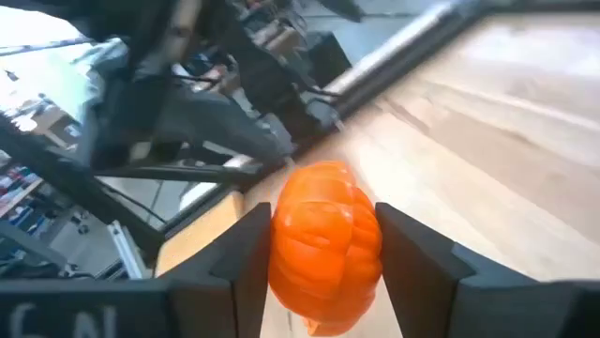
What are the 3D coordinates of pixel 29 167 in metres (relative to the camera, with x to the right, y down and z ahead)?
(-0.409, 0.002, 0.453)

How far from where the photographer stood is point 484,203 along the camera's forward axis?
0.269m

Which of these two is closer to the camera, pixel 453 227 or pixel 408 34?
pixel 453 227

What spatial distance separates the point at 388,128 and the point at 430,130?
0.068 meters

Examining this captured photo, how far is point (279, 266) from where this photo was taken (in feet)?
0.307

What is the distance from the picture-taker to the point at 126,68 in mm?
152

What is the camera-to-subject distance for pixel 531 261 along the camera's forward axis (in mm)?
216

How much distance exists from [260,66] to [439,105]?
268mm

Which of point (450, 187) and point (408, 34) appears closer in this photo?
point (450, 187)

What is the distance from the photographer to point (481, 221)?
0.259m

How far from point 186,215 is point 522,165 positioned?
536mm

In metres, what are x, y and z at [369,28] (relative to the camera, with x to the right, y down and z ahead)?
(0.813, -1.581, 3.465)

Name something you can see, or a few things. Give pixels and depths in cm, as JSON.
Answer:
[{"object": "small orange toy pumpkin", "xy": [327, 246], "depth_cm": 9.2}]

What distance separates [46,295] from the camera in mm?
34

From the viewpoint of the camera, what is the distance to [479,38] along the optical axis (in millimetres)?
465

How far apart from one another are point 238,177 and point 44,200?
4.138 meters

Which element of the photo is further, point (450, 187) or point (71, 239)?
point (71, 239)

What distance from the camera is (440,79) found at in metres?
0.451
